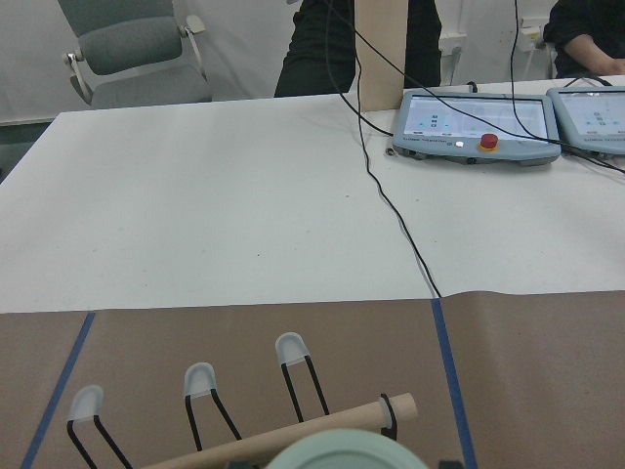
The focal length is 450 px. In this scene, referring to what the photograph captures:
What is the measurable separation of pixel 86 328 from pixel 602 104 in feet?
3.30

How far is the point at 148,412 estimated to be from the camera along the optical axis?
0.44 m

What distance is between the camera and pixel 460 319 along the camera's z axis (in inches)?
19.29

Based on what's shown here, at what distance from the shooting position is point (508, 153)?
2.678 ft

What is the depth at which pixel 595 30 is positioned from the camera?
138.7cm

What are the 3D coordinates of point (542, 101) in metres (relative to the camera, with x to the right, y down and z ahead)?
(0.471, -0.279, 0.931)

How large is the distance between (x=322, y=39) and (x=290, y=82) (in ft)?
0.49

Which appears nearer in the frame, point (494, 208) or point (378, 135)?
point (494, 208)

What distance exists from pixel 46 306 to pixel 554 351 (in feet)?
2.25

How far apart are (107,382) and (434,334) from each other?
1.130ft

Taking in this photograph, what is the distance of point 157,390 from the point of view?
0.46 meters

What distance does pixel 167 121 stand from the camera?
107.3 cm

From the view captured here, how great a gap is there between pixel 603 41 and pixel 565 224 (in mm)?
1011

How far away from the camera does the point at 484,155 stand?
821mm

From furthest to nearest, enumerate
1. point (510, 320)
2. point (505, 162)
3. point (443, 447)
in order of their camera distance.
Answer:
1. point (505, 162)
2. point (510, 320)
3. point (443, 447)

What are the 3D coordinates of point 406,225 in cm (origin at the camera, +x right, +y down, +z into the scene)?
(15.6, -2.0, 75.6)

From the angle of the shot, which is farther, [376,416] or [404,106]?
[404,106]

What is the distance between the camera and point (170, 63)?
2200 mm

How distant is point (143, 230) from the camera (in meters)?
0.80

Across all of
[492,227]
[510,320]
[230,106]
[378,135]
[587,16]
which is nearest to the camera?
[510,320]

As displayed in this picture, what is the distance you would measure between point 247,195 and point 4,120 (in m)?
2.35

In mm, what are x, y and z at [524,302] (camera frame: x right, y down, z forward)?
(232, 72, 498)

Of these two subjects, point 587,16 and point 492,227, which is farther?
point 587,16
